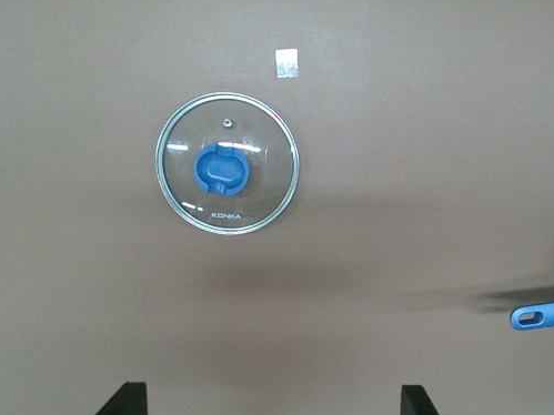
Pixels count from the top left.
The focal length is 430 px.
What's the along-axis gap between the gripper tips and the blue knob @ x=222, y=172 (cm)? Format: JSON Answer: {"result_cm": 32.0}
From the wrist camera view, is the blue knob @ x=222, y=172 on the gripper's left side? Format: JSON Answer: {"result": true}
